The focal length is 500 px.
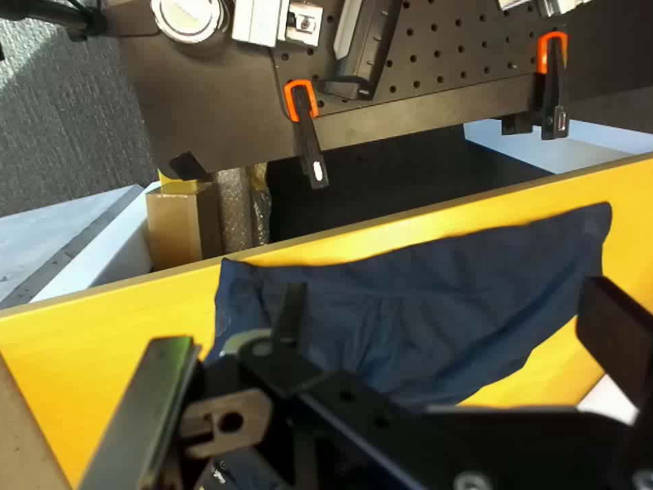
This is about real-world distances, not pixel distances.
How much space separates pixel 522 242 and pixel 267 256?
306 mm

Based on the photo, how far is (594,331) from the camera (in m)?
0.147

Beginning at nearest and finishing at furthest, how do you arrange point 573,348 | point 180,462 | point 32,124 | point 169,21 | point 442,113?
point 180,462 → point 169,21 → point 442,113 → point 573,348 → point 32,124

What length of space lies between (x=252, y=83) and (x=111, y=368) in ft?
1.191

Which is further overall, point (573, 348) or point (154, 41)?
point (573, 348)

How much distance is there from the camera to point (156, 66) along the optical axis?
500 mm

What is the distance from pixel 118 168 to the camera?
1.291 meters

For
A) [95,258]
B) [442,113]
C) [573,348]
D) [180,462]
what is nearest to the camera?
[180,462]

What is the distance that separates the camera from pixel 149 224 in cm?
89.3

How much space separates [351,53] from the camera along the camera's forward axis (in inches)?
18.90

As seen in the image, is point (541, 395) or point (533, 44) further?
point (541, 395)

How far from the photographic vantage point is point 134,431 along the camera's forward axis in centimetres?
9.0

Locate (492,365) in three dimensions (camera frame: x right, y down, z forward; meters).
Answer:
(0.215, 0.156, 0.635)

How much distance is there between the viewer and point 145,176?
4.273 feet

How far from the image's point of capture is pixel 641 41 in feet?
1.705

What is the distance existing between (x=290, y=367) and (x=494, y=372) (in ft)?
1.956

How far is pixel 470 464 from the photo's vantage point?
71 millimetres

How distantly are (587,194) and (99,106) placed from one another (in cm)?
111.2

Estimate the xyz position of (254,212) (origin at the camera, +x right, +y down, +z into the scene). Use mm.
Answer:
(-137, -62, 969)

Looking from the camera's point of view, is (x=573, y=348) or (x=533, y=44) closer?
(x=533, y=44)

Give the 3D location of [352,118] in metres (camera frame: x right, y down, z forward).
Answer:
(0.028, -0.136, 0.533)

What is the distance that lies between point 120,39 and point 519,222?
472 mm

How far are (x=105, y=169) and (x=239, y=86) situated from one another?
0.908 metres
